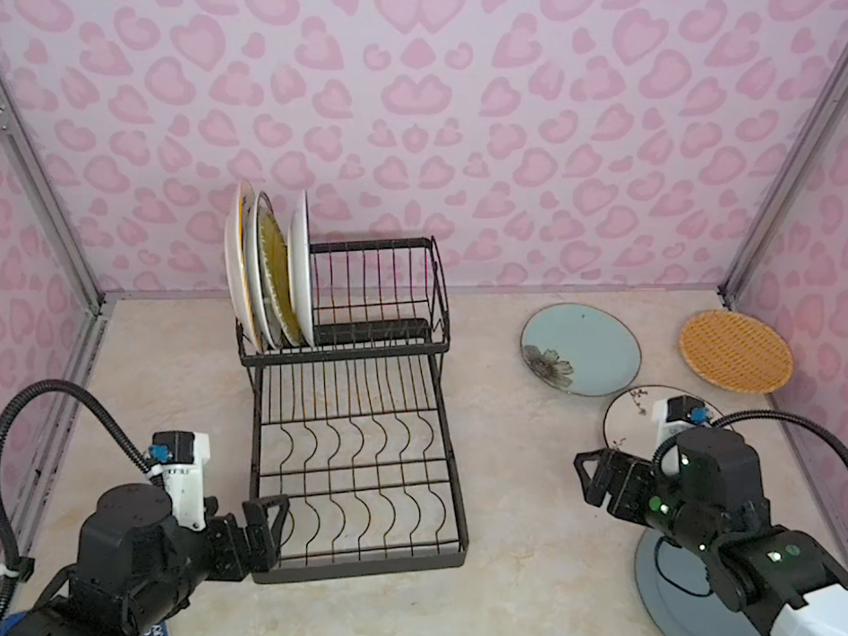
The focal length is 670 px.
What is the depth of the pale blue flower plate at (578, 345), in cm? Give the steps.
Endpoints: (519, 330), (637, 360)
True span ≈ 20.1 cm
Span in the image = sqrt((637 - 519)^2 + (360 - 330)^2) = 122 px
Depth = focal length * true span / span in the image = 670 * 20.1 / 122 = 110.4 cm
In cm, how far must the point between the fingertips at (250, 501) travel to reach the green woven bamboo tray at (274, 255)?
27.8
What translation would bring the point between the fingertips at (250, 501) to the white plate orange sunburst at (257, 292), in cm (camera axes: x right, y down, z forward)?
0.0, -22.7, 4.2
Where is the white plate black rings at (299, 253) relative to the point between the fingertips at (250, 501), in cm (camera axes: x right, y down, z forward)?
4.5, -27.5, 6.5
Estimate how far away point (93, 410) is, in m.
0.570
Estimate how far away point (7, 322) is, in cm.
101.8
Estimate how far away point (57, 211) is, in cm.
109.9
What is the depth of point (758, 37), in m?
0.913
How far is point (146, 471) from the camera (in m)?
0.588
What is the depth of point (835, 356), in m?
1.009
